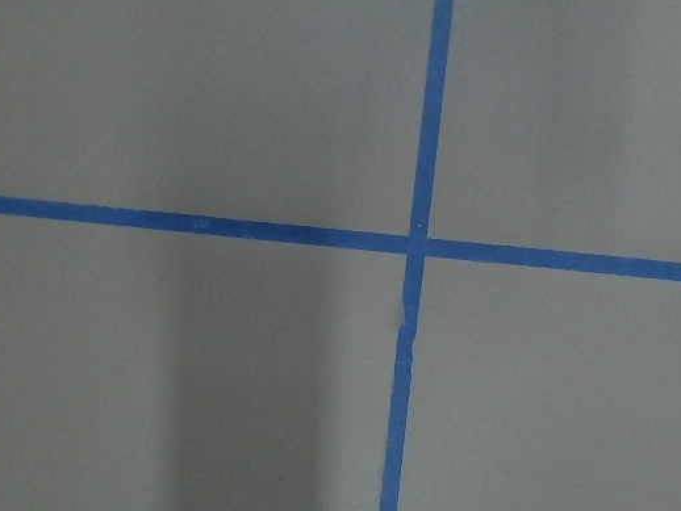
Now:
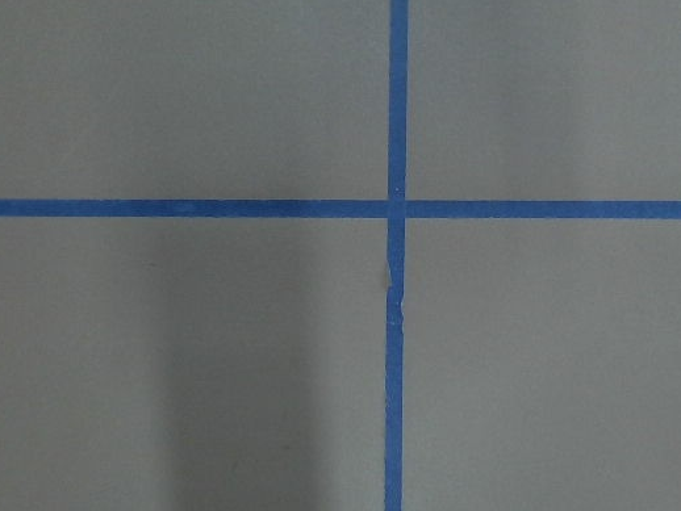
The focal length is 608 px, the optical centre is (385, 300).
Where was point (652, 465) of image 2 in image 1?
out of view
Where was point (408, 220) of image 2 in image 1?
[427, 258]
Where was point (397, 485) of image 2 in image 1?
out of view
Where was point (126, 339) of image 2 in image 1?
[128, 352]
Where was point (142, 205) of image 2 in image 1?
[156, 217]
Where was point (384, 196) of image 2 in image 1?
[405, 231]
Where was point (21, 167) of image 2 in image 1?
[35, 166]
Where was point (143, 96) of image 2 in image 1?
[167, 105]
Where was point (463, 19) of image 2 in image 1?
[506, 55]
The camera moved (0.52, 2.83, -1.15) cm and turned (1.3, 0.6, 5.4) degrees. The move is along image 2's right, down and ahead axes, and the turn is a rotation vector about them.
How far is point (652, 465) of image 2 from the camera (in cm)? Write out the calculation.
In image 1: out of view, so can't triangulate
Depth: about 35.1 cm
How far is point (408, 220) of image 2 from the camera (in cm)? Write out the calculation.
In image 1: (427, 258)
Lens distortion: small
With the camera's turn undone = (427, 258) rotated by (-1.3, -0.6, -5.4) degrees = (417, 268)
Parallax in y = 268 - 220 = 48 px
Pixels from centre = 268 - 300 = -32 px
Depth = (focal length * move down - pixels from centre * move ahead) / parallax = (608 * 2.83 - (-32) * (-1.15)) / 48 = (1720.64 - 36.8) / 48 = 1683.84 / 48 = 35.1 cm
